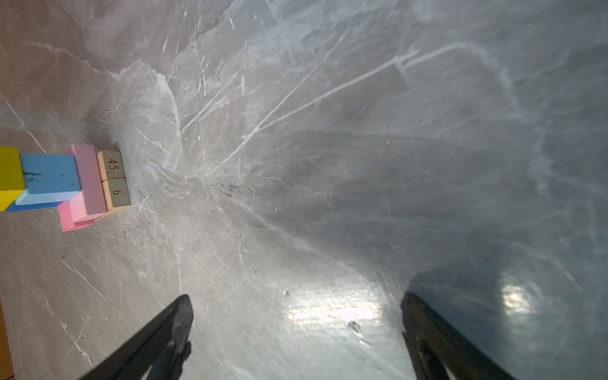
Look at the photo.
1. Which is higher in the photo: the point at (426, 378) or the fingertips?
In the photo, the fingertips appear higher than the point at (426, 378).
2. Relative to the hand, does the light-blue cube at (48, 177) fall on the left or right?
The light-blue cube at (48, 177)? left.
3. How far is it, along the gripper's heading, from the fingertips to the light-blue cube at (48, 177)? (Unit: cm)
8.8 cm more.
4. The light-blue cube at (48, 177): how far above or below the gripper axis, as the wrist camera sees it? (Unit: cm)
Roughly 1.8 cm up.
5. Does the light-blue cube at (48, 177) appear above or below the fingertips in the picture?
The light-blue cube at (48, 177) appears above the fingertips in the picture.
